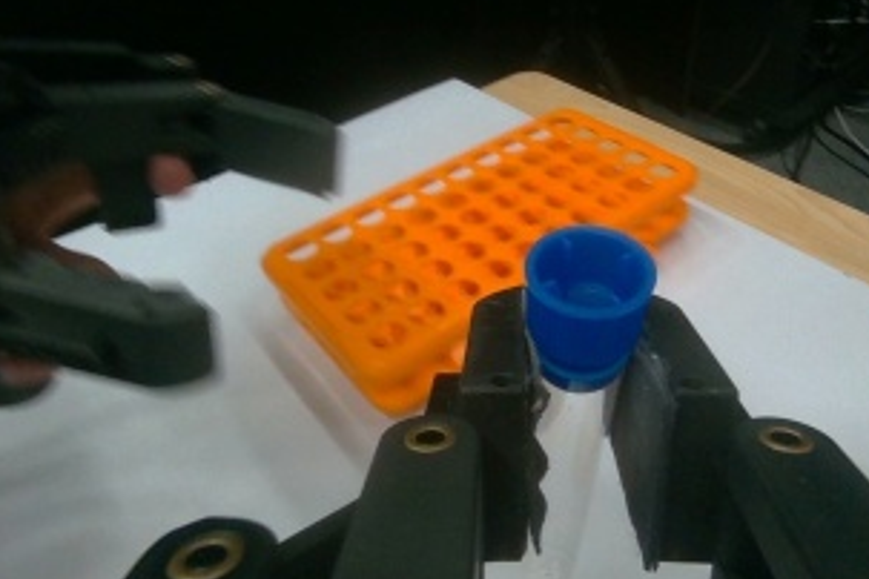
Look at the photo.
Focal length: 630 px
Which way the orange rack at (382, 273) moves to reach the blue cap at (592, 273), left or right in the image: right.
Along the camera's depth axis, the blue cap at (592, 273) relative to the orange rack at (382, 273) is closer.
